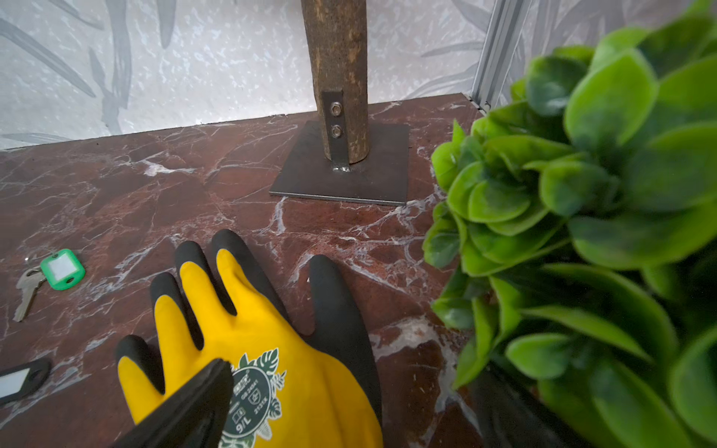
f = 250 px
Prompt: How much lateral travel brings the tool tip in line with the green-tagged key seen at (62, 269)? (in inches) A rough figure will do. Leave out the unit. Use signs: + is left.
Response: 10

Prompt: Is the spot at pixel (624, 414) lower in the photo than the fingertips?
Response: yep

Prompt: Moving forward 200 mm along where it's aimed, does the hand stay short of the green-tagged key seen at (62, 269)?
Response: nope

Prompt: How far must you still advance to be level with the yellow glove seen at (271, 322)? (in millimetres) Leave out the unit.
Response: 44

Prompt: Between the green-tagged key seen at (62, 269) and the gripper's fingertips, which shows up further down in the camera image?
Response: the gripper's fingertips

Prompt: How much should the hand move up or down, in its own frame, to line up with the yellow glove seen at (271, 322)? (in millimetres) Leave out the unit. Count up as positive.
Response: -23

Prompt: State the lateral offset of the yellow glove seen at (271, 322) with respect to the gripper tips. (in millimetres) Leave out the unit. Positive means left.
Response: 46

